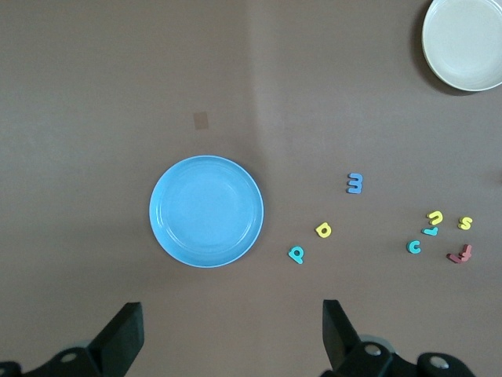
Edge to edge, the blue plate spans 198 mm.
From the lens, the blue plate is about 548 mm away.
